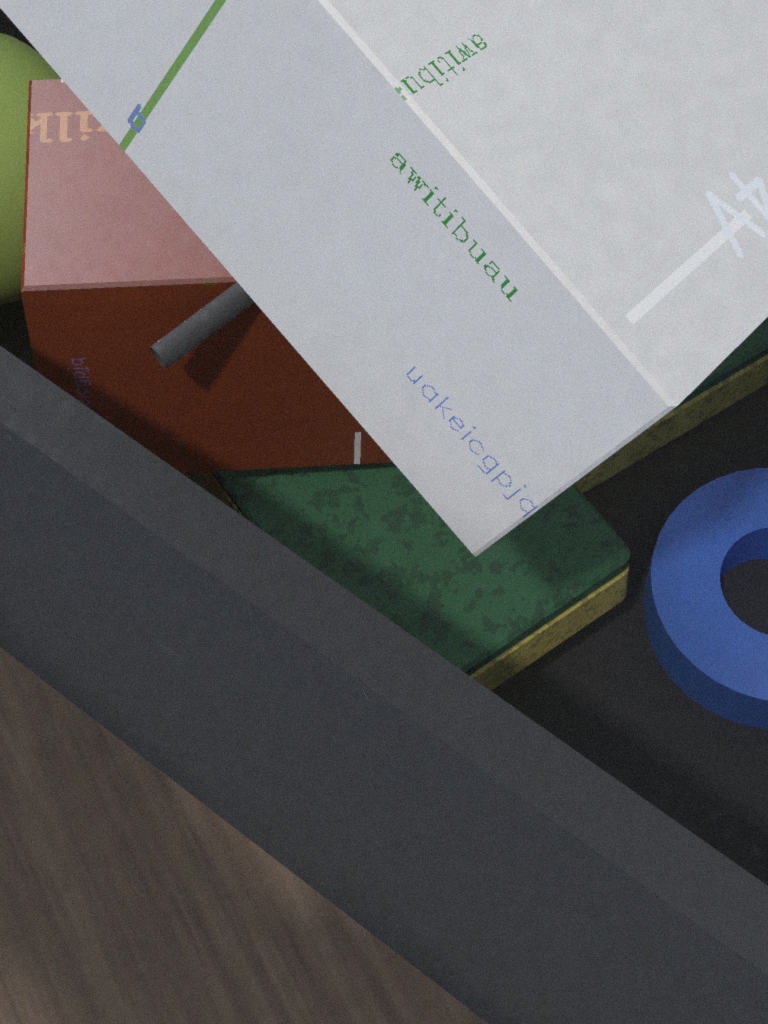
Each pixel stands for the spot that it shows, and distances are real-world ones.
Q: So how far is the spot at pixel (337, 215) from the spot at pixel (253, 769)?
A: Approx. 15.5 cm
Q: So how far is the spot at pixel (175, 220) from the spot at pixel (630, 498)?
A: Approx. 17.0 cm
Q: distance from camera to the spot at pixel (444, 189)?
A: Approx. 28.3 cm
